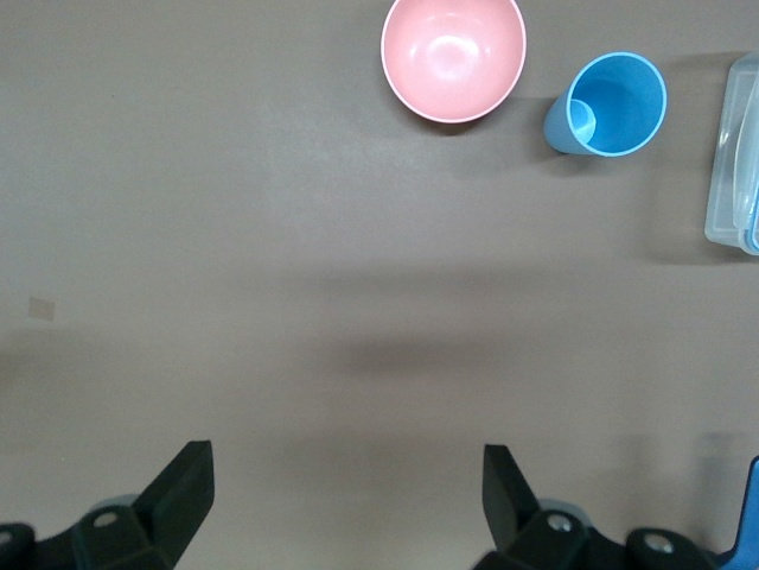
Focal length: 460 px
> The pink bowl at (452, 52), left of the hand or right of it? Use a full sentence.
From the hand's current position, the pink bowl at (452, 52) is to the right.
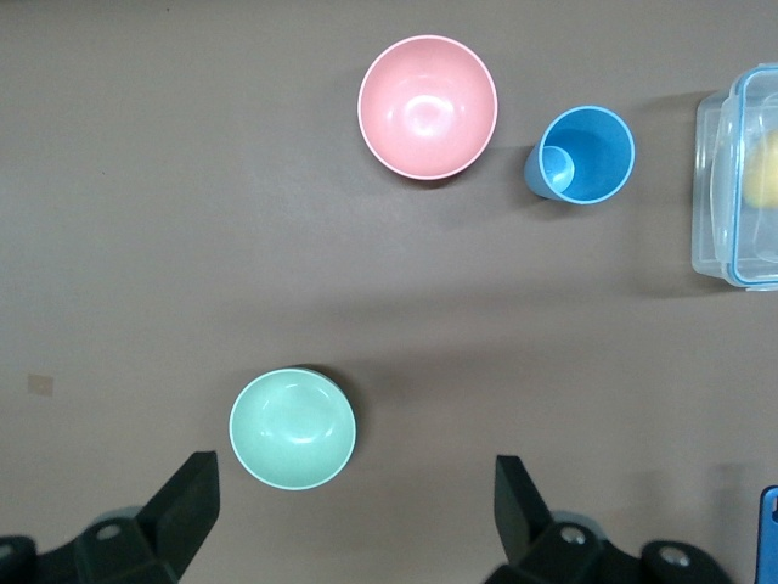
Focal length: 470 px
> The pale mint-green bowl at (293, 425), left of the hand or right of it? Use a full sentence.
From the hand's current position, the pale mint-green bowl at (293, 425) is to the left.
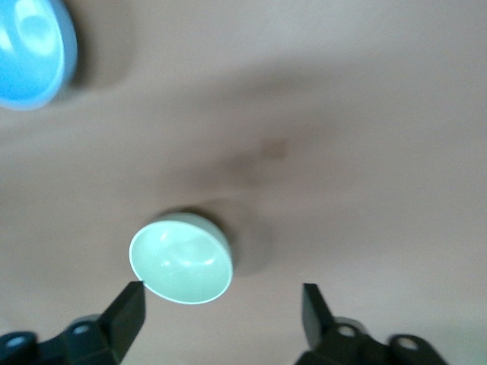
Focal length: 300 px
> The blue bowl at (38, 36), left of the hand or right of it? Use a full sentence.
From the hand's current position, the blue bowl at (38, 36) is to the left.
